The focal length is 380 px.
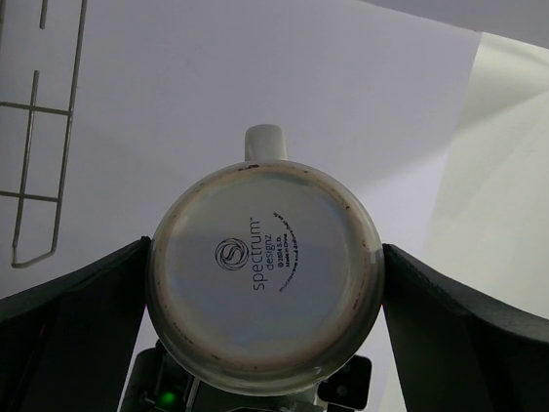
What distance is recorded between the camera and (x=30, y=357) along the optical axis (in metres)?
0.077

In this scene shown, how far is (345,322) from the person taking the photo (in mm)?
121

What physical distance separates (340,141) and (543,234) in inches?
24.33

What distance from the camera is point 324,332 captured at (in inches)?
4.73

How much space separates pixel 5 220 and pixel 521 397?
841mm

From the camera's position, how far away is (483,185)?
91.8 centimetres

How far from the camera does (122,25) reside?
0.687 metres

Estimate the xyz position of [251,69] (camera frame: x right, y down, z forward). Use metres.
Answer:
(-0.045, -0.261, 0.731)

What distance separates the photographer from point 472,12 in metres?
0.698

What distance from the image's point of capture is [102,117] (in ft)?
2.313

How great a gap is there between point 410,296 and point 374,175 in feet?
2.356

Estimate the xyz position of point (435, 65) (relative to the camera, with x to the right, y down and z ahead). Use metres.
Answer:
(0.334, -0.290, 0.780)

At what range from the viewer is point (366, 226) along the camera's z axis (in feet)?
0.429

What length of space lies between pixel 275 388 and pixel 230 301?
0.031 metres

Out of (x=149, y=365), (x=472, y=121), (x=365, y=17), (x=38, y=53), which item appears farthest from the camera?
(x=472, y=121)

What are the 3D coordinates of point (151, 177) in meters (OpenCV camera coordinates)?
(-0.235, -0.055, 0.734)

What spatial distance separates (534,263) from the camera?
969mm

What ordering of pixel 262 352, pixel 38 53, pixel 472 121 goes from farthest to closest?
pixel 472 121, pixel 38 53, pixel 262 352

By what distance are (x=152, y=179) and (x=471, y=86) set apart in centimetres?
74.3

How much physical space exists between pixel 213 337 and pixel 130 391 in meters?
0.285

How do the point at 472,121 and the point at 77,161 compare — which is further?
the point at 472,121

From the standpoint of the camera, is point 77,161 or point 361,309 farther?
point 77,161
